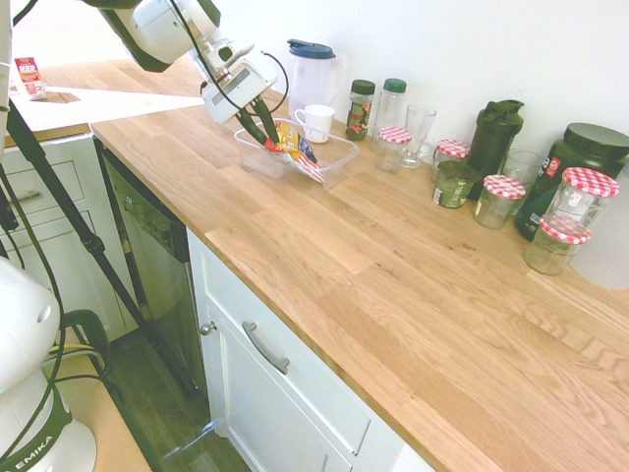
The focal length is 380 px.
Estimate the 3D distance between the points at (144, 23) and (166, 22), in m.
0.04
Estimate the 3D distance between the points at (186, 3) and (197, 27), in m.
0.04
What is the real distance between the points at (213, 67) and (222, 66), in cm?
1.9
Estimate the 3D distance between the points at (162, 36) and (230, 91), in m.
0.17
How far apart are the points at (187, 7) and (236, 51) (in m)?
0.11
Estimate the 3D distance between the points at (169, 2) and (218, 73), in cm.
15.5
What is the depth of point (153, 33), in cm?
65.0
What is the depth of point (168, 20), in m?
0.65
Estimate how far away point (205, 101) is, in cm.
85.4
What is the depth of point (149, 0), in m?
0.65
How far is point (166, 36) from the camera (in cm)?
65.7
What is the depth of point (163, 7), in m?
0.64
